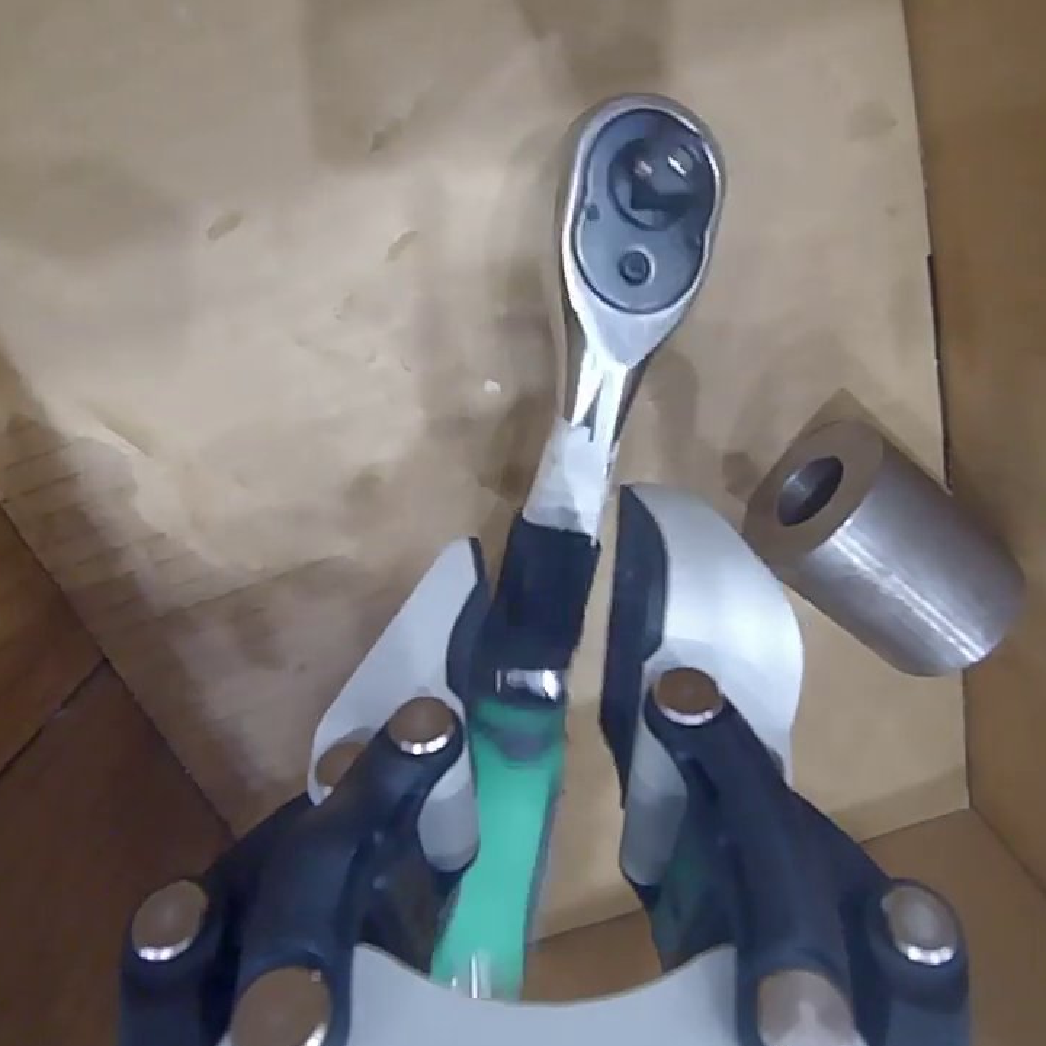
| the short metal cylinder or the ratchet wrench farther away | The short metal cylinder. |
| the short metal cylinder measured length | 6 cm. |
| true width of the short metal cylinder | 4 cm. |
